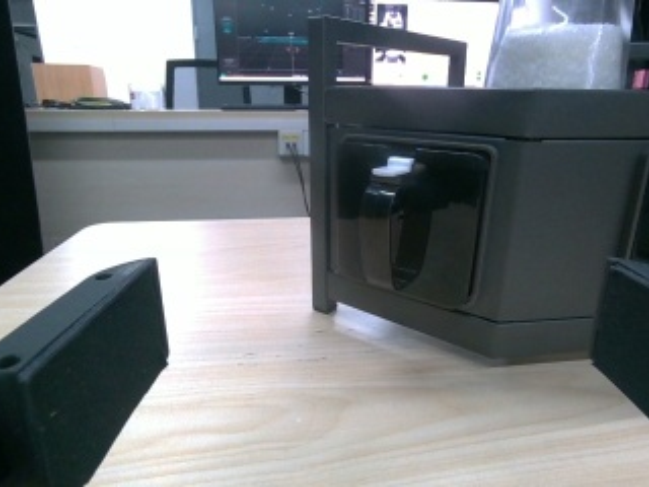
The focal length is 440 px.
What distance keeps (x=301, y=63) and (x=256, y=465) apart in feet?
5.904

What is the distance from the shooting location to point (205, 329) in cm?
27.0

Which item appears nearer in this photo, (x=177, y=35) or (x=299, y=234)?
(x=299, y=234)

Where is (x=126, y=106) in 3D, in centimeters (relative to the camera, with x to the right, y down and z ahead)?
(-70.2, -48.7, 157.6)

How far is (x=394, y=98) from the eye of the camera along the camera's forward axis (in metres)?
0.218

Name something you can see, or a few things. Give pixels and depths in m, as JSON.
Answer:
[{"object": "dark grey tray box", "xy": [550, 203], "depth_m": 0.198}]

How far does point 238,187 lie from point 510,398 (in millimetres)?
1459

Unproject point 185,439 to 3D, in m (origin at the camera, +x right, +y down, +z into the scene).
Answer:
(-0.057, 0.080, 0.181)

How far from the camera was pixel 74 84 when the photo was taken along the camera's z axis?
347.8 centimetres

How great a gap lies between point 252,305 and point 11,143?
1.186 metres

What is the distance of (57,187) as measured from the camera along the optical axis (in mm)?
1499

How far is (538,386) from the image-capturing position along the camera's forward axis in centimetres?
21.3

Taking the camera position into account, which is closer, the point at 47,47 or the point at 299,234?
the point at 299,234

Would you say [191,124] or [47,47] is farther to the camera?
[47,47]

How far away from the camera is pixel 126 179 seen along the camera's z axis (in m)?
1.527

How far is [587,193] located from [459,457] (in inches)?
5.13

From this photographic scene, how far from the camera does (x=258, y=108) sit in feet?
5.316

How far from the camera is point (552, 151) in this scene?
0.190 meters
